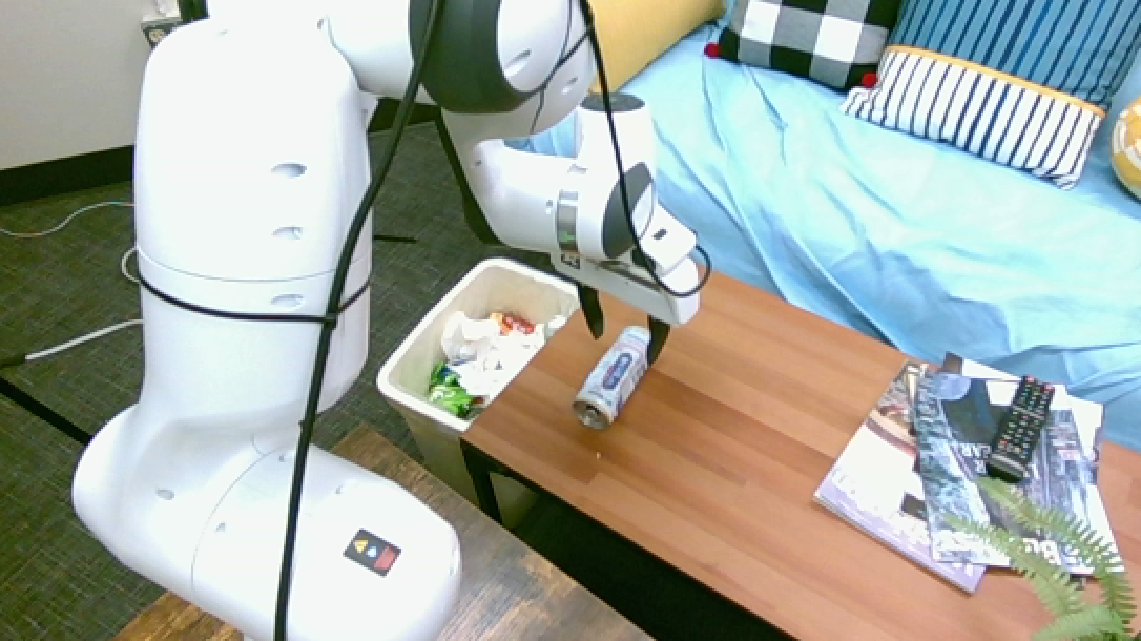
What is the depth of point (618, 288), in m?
0.990
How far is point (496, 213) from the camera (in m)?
0.815
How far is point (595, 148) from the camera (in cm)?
81.8
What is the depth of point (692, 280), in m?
0.939
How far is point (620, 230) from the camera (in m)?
0.801
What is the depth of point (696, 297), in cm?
95.6
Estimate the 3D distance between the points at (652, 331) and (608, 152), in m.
0.266
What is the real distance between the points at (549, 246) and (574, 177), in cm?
7.5
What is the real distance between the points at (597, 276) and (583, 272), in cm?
2.4
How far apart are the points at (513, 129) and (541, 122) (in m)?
0.027
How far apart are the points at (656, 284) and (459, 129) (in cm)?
33.2
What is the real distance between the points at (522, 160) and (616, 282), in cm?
21.8
